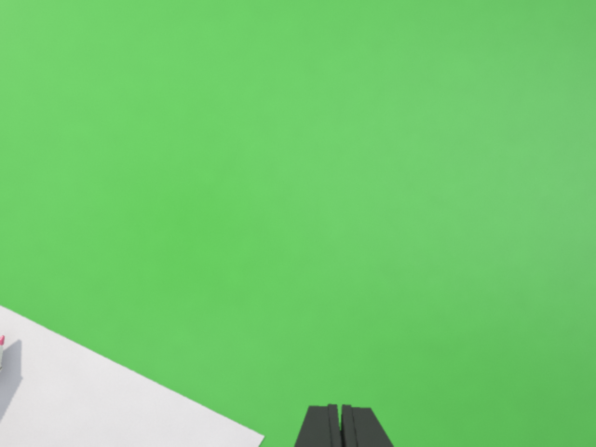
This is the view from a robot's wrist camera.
distance from camera to the surface at 595,181 (centimeters) = 24.2
the surface at 241,429 camera range (centimeters) = 21.6
depth at the surface at 215,366 (centimeters) = 21.1
